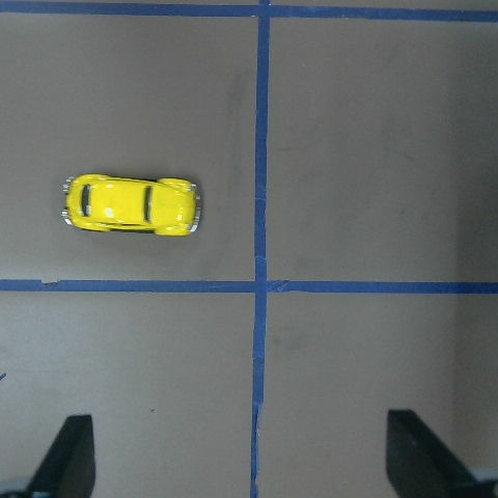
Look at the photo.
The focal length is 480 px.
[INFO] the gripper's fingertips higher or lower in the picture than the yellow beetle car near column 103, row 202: lower
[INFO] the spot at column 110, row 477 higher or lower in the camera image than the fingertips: lower
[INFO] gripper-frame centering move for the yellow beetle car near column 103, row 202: 9 centimetres to the left, 7 centimetres up
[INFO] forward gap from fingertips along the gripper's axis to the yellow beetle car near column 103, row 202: 24 centimetres
